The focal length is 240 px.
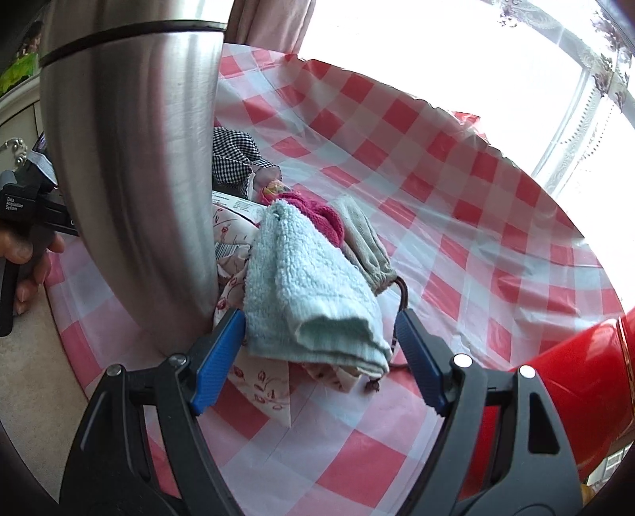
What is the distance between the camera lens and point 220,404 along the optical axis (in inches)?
5.34

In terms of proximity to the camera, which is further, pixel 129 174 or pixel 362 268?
pixel 362 268

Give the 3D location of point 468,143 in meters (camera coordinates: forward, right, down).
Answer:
(0.376, 0.284, -0.199)

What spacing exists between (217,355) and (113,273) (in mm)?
55

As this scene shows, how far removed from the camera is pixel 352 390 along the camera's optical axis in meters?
0.169

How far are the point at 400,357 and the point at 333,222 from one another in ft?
0.448

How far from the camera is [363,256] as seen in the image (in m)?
0.211

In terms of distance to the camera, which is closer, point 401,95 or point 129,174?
point 129,174

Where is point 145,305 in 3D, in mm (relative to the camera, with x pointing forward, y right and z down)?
(89, -82, 27)

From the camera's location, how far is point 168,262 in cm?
8.0

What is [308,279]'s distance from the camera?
4.33 inches

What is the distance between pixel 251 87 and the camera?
0.387 meters

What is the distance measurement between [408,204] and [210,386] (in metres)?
0.400

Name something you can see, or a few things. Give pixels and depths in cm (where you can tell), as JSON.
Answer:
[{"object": "folded light blue towel", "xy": [310, 293], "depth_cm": 10.3}, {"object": "red container", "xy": [584, 381]}, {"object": "grey sock", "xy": [361, 237], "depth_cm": 22.1}, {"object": "pink knitwear", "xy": [321, 218], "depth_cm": 18.3}, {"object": "tall steel cylinder", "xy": [131, 158], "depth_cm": 4.7}]

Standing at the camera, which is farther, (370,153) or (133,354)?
(370,153)

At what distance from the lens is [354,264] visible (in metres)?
0.206

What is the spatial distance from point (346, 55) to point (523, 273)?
0.621m

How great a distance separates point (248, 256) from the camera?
0.140 m
